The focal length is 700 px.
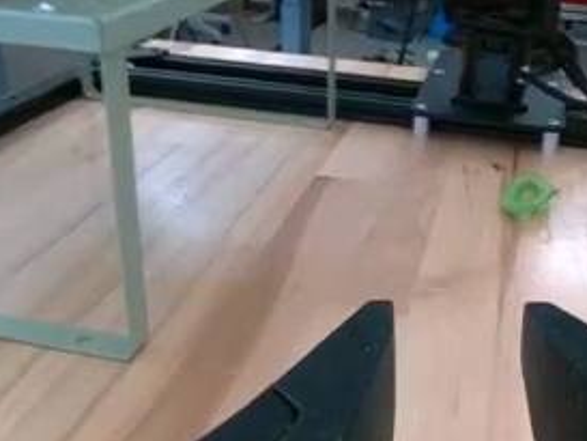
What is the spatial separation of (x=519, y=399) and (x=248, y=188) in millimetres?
253

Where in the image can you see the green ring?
(525, 194)

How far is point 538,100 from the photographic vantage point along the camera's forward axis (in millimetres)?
571

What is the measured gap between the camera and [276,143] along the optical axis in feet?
1.841

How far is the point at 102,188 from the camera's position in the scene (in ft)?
1.612

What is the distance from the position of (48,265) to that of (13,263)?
1.9 cm

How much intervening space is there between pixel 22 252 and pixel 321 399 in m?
0.377

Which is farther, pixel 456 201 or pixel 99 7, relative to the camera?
pixel 456 201

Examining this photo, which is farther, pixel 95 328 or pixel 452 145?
pixel 452 145

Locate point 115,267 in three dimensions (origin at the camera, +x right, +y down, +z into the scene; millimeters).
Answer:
(-96, 26, 401)

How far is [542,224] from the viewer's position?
43.5 centimetres

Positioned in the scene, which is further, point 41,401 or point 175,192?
point 175,192

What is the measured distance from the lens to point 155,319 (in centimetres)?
35.7

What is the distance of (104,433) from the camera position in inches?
11.47

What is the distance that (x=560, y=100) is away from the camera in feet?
1.869

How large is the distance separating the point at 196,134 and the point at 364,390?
1.705ft

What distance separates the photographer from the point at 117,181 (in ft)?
0.958

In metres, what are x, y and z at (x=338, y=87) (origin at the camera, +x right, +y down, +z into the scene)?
(0.043, -0.122, 0.638)
